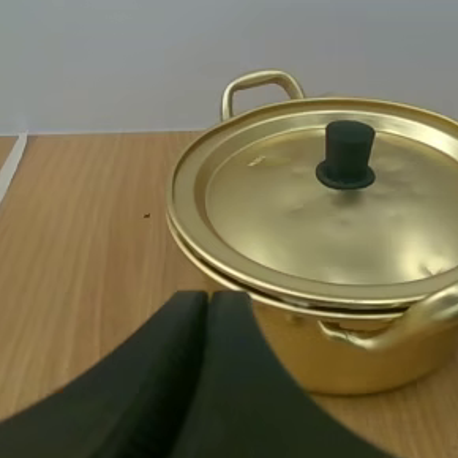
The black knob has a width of 2 cm.
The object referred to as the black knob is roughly 3 cm long.
